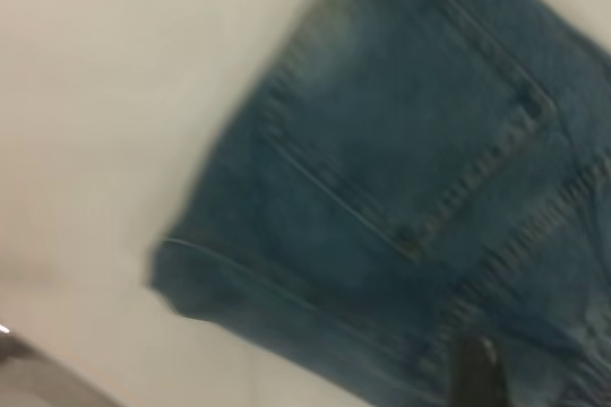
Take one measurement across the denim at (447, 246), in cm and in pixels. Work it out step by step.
Real span ≈ 24.7 cm
Edges: (360, 396), (574, 30)
Span in the image = √((574 - 360)² + (396 - 30)²) = 424 px
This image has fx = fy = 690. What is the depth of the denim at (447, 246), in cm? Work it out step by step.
Distance = focal length × real span / span in the image = 690 × 24.7 / 424 = 40.2 cm
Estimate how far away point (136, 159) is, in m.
0.409
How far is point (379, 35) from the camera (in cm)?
39.2
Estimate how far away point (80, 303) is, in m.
0.415
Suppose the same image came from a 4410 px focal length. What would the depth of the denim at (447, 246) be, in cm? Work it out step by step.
Distance = focal length × real span / span in the image = 4410 × 24.7 / 424 = 256.9 cm
